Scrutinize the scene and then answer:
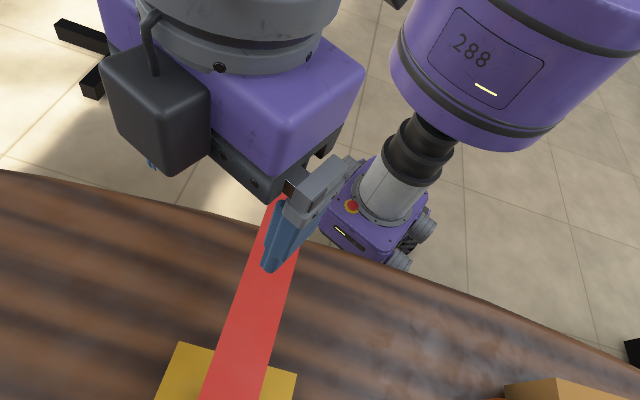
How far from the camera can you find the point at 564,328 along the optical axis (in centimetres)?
147.0

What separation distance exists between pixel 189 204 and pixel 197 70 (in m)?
1.289

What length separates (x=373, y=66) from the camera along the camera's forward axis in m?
2.115

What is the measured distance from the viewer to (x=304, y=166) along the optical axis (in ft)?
0.508

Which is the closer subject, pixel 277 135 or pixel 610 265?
pixel 277 135

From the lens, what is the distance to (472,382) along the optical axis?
1.577ft

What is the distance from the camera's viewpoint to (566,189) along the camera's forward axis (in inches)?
77.61

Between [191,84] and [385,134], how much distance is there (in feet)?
5.800

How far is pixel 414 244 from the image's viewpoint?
1406 millimetres

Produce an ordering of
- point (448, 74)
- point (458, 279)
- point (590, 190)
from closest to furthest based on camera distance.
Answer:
point (448, 74), point (458, 279), point (590, 190)

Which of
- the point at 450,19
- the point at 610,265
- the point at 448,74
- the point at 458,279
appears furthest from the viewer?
the point at 610,265

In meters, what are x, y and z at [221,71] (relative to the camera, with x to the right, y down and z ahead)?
(-0.031, -0.040, 0.111)

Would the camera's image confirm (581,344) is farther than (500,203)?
No

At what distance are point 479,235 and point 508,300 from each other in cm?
30.0

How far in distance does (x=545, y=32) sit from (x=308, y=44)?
0.469 meters

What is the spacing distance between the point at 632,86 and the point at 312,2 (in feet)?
12.967

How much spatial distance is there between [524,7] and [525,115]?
16.8cm

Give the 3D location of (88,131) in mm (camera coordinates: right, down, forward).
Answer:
(-898, -266, 1376)

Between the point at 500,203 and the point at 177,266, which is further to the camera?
the point at 500,203

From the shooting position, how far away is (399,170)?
0.862 m

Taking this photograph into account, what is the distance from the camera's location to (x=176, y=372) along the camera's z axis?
13.97 inches

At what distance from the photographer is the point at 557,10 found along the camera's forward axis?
16.95 inches

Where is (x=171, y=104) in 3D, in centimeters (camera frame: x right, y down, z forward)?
(-4.7, -3.0, 11.2)
